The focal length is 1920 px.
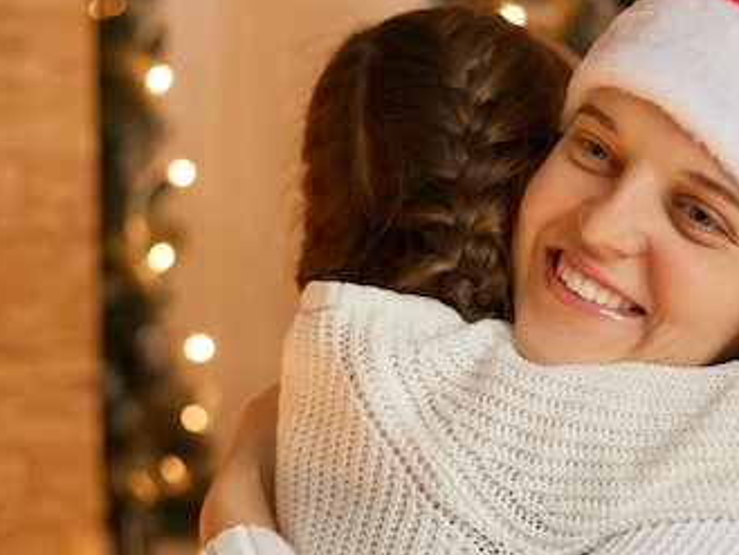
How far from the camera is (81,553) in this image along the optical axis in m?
3.86

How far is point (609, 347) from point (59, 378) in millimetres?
2567

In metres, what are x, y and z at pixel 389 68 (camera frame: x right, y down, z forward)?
(0.02, -0.17, 1.60)

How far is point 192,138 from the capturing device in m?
4.96

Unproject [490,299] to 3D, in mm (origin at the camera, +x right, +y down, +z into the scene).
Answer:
(97, 18, 1533)

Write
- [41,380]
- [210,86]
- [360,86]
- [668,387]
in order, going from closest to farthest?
1. [668,387]
2. [360,86]
3. [41,380]
4. [210,86]

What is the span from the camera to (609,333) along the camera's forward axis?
1.38 m

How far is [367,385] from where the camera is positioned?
52.3 inches

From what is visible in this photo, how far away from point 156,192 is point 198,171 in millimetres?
764

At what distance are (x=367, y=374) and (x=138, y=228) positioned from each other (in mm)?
2792

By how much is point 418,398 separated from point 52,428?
8.49 feet

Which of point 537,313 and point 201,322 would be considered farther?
point 201,322

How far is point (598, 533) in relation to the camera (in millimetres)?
1249

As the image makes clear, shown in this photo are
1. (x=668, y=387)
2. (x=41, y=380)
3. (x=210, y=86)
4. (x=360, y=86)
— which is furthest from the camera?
(x=210, y=86)

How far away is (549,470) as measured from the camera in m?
1.27

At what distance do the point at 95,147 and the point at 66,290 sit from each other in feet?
0.99

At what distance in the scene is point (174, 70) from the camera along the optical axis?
4.94 m

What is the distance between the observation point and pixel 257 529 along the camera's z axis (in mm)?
1380

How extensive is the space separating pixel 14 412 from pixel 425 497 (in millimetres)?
2585

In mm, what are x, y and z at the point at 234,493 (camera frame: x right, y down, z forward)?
(-103, 164, 1468)

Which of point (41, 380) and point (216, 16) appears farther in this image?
point (216, 16)

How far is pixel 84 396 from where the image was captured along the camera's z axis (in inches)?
151

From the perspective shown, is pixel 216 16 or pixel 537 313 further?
pixel 216 16
